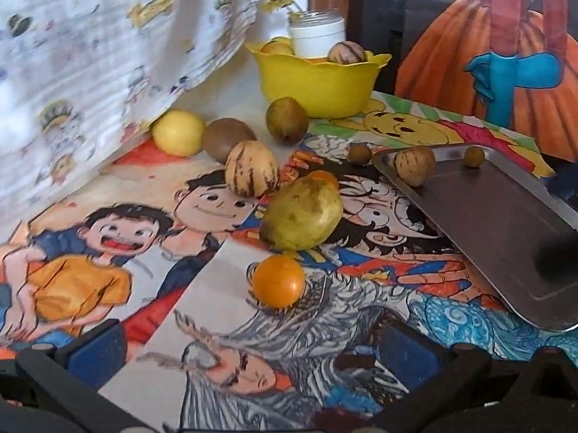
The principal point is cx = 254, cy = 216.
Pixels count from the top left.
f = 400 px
(1) position of the lemon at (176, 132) wrt camera, x right, y down, z forward, units m?
Solution: (-0.081, -0.100, 0.408)
(2) What would the coordinates of the white jar be in the camera's reference frame (x right, y down, z forward), in m?
Solution: (0.081, -0.263, 0.484)
